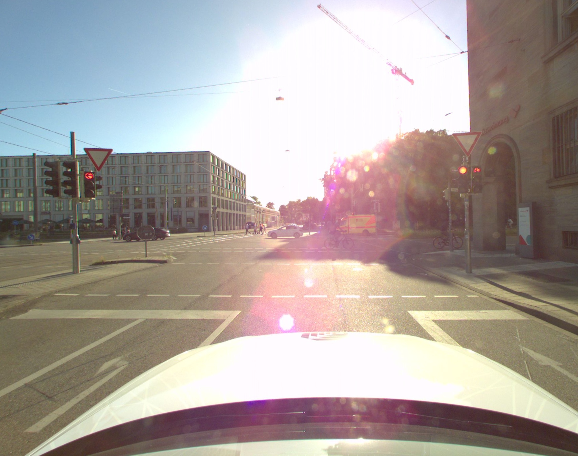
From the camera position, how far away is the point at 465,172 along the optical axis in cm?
785

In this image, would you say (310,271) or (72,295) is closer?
(72,295)

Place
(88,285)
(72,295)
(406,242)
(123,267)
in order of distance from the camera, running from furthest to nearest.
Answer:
1. (406,242)
2. (123,267)
3. (88,285)
4. (72,295)

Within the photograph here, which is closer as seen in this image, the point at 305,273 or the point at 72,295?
the point at 72,295

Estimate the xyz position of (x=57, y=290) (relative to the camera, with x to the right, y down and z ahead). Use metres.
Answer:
(-5.41, 1.45, 7.56)

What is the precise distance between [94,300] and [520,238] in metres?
12.9

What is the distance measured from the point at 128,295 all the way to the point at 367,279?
230 inches

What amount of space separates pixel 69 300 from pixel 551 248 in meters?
13.3

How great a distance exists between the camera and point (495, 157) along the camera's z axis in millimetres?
12202

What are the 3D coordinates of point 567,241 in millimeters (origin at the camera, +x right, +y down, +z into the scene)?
(8685, 432, 8078)

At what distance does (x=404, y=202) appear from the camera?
41575 mm

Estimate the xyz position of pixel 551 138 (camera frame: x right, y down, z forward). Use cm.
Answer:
(848, -286, 836)

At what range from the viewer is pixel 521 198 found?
9933mm

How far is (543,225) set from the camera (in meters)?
8.86

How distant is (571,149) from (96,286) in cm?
1392

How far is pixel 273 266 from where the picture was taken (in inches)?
426

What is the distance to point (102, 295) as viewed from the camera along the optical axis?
6989mm

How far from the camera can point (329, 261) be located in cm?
1198

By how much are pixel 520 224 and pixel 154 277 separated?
12.4 meters

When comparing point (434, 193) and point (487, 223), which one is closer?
point (487, 223)

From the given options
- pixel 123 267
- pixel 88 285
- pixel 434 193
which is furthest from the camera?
pixel 434 193

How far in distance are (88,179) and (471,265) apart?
12632 mm

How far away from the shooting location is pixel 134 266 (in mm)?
11263
